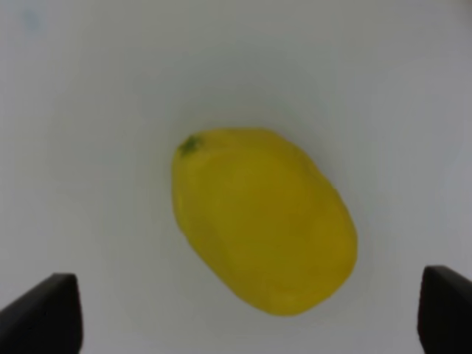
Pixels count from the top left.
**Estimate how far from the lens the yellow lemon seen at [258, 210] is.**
16.4 centimeters

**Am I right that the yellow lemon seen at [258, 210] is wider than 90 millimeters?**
No

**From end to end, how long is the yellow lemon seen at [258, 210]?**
8.5 centimeters

